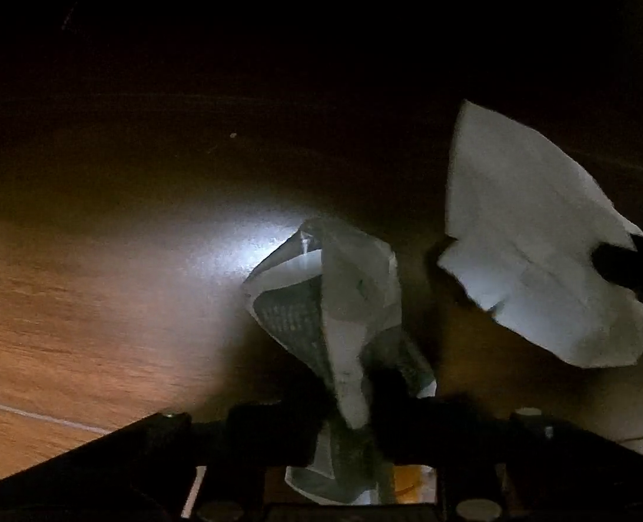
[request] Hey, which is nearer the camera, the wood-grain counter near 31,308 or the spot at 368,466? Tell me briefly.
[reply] I'd say the spot at 368,466.
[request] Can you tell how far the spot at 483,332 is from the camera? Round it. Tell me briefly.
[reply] Roughly 18 centimetres.
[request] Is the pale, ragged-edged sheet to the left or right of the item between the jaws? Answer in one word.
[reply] Right
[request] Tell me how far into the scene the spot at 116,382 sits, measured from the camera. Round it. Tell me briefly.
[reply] 17 centimetres, roughly.
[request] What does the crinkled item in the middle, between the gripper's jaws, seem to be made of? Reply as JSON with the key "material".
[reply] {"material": "plastic"}
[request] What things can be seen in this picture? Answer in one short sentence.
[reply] A crinkled wrapper, a pale sheet with ragged edges and dark gripper parts are seen over a brown wood-grain surface.
